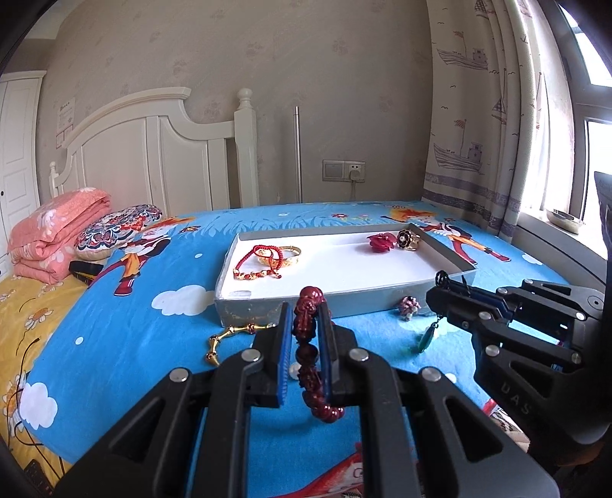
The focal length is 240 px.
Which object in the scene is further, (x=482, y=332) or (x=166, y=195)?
(x=166, y=195)

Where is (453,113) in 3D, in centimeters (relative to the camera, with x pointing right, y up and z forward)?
(46.2, 43.4, 53.5)

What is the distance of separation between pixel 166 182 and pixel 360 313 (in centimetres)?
99.4

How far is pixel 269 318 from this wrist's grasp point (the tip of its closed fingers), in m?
0.083

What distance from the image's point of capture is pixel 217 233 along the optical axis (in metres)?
0.429

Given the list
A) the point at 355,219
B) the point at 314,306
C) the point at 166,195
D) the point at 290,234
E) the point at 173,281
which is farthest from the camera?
the point at 166,195

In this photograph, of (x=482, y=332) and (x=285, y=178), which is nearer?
(x=482, y=332)

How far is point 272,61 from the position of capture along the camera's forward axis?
27.91 inches

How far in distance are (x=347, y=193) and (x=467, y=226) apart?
54.5 cm

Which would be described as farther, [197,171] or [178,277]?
[197,171]

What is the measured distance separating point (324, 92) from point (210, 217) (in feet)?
2.207

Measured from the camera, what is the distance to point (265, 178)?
91.3 cm

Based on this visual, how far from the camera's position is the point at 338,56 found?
69.9cm

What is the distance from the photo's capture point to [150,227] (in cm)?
46.7

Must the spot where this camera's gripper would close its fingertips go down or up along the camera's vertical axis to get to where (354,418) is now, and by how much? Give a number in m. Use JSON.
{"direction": "down", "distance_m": 0.073}

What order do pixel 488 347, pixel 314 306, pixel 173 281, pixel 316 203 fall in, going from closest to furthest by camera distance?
pixel 488 347 → pixel 314 306 → pixel 173 281 → pixel 316 203

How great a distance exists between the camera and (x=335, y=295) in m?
0.202

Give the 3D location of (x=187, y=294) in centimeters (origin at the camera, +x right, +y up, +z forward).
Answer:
(-13.9, -5.0, 25.1)

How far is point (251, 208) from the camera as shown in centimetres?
56.5

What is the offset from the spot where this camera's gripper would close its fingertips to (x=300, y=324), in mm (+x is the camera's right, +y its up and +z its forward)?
(-2, 0, -19)

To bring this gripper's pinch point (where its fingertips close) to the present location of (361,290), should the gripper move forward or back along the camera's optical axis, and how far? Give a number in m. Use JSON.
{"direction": "forward", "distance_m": 0.074}

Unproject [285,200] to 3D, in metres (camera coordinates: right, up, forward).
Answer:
(-0.082, 0.214, 0.949)

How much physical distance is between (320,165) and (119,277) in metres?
0.800

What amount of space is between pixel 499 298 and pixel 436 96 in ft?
2.597

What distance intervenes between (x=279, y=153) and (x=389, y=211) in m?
0.530

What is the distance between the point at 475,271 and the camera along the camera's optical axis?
22.5 centimetres

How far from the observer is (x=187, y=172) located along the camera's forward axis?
856mm
